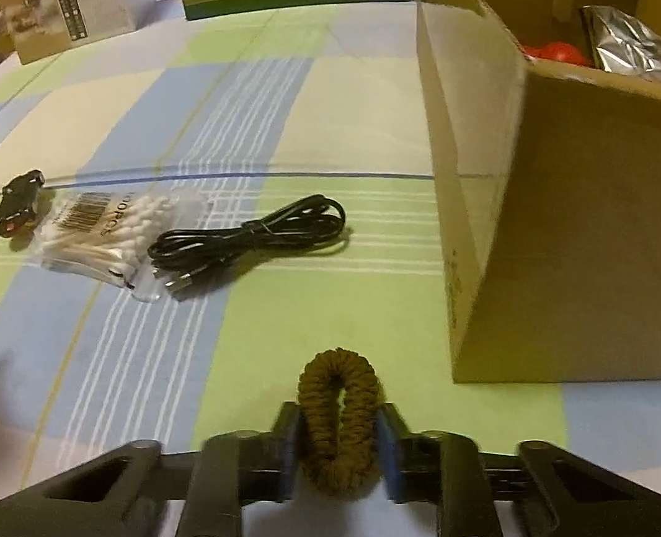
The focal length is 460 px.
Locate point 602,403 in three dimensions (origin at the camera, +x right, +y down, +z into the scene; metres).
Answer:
(0.113, 0.054, 0.163)

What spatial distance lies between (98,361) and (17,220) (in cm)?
12.9

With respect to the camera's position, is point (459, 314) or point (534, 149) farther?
point (459, 314)

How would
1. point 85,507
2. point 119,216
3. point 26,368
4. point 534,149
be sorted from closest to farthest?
point 85,507, point 534,149, point 26,368, point 119,216

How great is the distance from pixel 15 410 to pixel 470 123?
228mm

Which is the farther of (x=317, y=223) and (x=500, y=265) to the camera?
(x=317, y=223)

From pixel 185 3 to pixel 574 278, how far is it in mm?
542

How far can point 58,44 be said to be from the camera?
19.28 inches

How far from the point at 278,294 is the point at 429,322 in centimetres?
7.0

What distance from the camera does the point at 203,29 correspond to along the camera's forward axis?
18.43 inches

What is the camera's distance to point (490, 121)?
115 mm

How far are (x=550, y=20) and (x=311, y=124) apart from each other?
0.812 feet

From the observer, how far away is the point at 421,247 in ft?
0.750

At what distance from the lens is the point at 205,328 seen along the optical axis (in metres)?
0.203

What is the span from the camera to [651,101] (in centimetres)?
7.9

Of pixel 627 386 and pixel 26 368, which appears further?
pixel 26 368

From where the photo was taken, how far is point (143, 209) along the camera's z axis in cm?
23.5

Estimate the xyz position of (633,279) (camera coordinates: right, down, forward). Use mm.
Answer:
(92, 2, 120)

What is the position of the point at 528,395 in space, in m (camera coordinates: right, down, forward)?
(0.080, 0.050, 0.170)

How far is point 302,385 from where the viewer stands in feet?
0.488

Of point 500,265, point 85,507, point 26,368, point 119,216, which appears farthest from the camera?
point 119,216

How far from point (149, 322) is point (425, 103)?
0.772 feet

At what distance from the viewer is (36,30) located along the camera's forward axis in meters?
0.464
